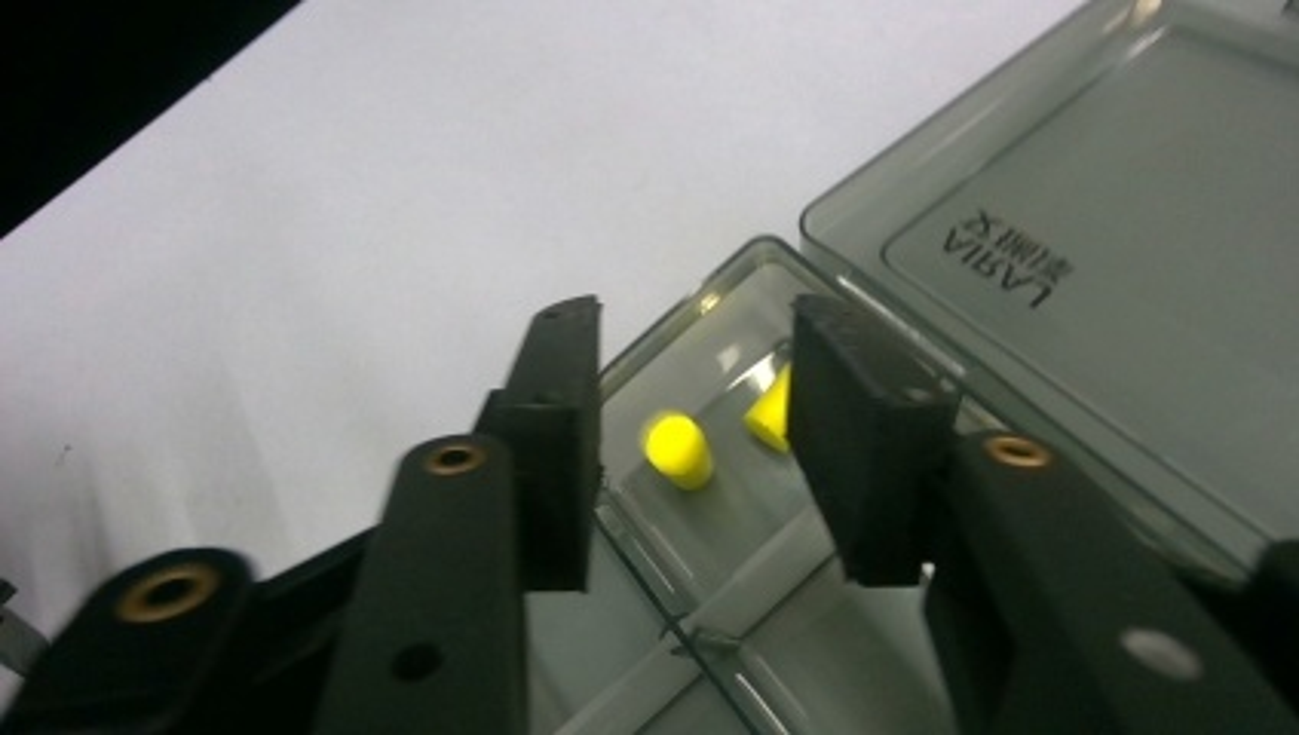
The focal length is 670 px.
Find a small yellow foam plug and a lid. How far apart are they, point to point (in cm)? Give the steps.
Small yellow foam plug: at (678, 454), depth ~ 14.6 cm
Lid: at (1067, 231), depth ~ 16.2 cm
Difference in the image plane ~ 10.9 cm
Depth difference = 16.2 - 14.6 = 1.6 cm
Distance = sqrt(difference in the image plane**2 + depth difference**2) = sqrt(10.9**2 + 1.6**2) = 11.0 cm
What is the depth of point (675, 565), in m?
0.16
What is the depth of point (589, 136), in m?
0.23
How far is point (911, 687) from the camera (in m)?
0.13
